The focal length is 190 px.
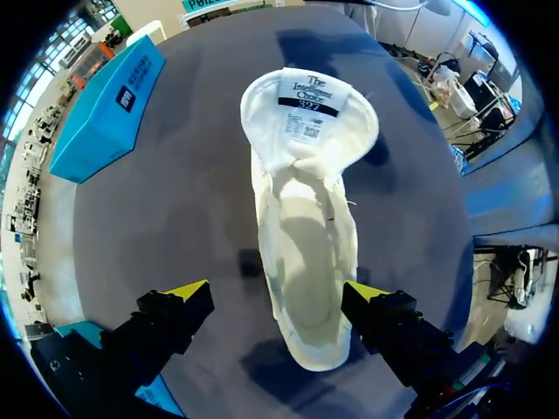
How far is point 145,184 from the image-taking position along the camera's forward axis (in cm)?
26.7

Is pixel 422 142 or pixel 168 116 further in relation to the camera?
pixel 168 116

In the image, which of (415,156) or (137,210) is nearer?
(415,156)

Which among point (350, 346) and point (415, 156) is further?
point (415, 156)

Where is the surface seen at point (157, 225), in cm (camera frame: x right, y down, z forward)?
(-19.3, 1.9, 25.1)

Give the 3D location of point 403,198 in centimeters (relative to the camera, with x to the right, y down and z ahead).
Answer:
(18.2, -2.2, 22.4)

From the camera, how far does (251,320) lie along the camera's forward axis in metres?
0.22

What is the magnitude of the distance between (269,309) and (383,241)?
17.7 centimetres

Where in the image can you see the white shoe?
(306, 262)

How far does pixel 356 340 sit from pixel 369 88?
429 mm

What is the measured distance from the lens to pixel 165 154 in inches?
10.72

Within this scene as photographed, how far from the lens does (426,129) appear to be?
0.24 meters

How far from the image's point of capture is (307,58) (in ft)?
0.94

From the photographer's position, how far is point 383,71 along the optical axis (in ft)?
0.88

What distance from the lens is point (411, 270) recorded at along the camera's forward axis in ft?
0.68

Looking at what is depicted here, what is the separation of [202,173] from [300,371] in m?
0.33

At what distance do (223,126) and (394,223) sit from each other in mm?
301

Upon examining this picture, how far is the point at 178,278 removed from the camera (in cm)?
23.4
